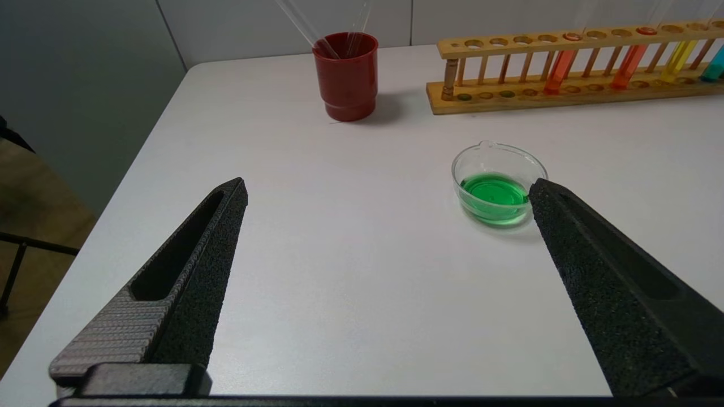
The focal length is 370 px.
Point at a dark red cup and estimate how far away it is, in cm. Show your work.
Pixel: (348, 75)
Endpoints: (319, 84), (376, 74)
Apparent size = sqrt((376 - 319)^2 + (84 - 74)^2) = 58 px
True size ≈ 7.3 cm
Distance from the camera = focal length * true size / apparent size = 370 * 7.3 / 58 = 46.6 cm
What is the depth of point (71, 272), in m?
0.354
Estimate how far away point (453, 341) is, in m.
0.282
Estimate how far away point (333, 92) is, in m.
0.463
